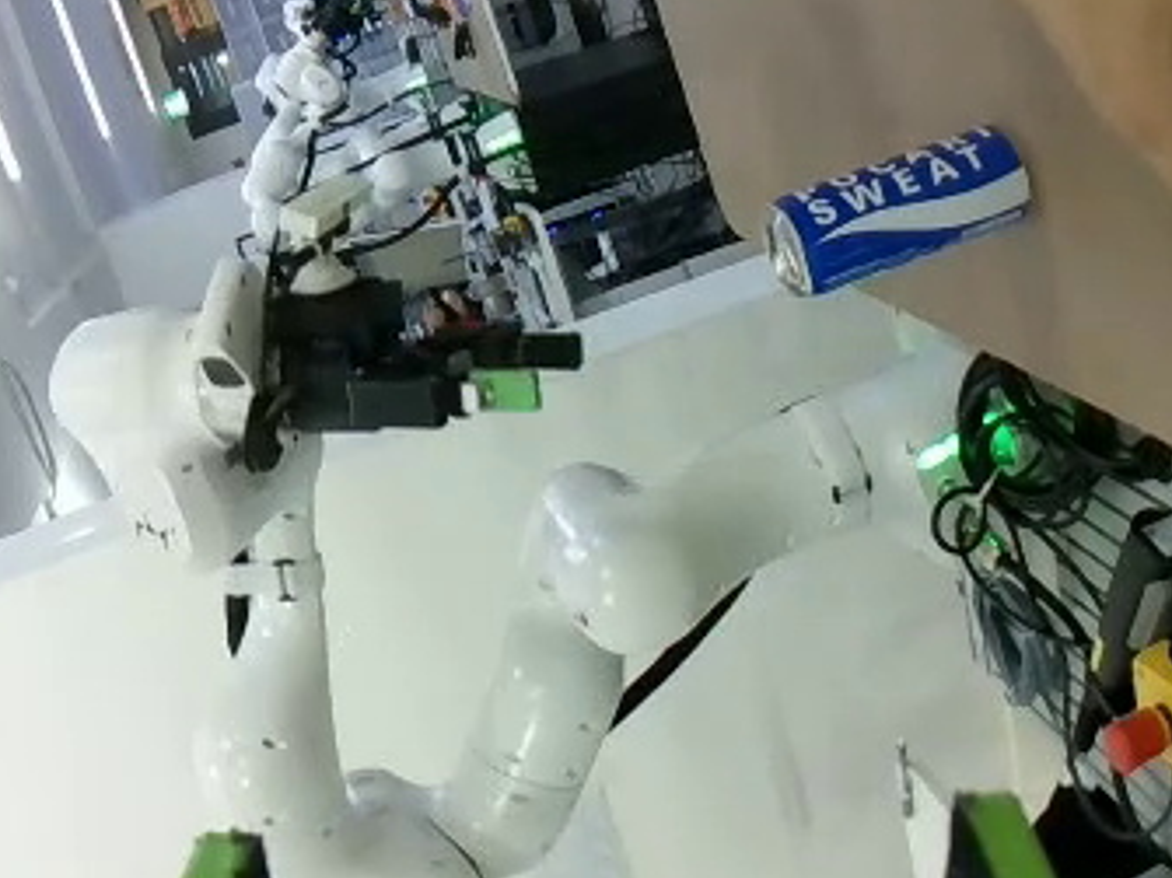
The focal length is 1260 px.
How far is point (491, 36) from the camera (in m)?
2.811
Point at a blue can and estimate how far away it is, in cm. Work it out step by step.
Pixel: (939, 194)
Edge pixels: (878, 164), (913, 255)
Size in the image = √((913 - 878)² + (255 - 164)²) = 97 px
Actual size ≈ 4.9 cm
Depth = focal length × actual size / size in the image = 1260 × 4.9 / 97 = 63.6 cm
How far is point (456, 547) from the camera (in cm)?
203.6
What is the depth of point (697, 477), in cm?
100.1
